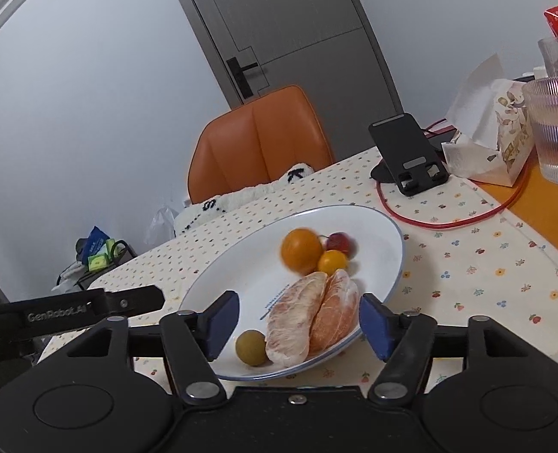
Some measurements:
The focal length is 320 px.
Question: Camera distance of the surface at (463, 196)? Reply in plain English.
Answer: The depth of the surface at (463, 196) is 29 cm.

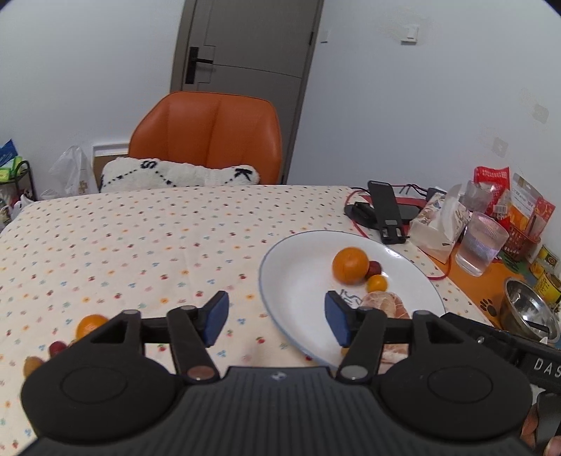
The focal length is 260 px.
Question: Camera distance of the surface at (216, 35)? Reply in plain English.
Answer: The depth of the surface at (216, 35) is 119 cm.

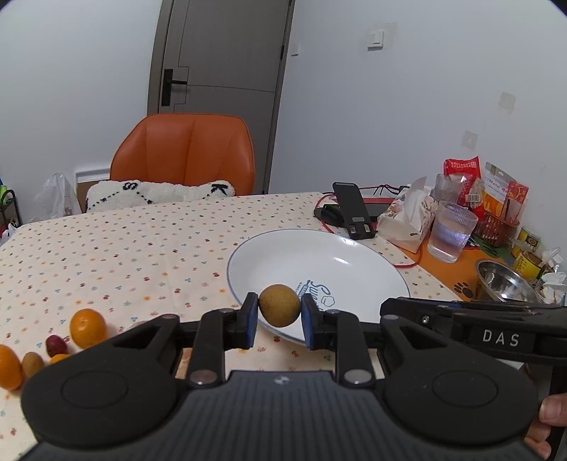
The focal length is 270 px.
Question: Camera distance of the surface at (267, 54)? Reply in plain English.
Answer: The depth of the surface at (267, 54) is 146 cm.

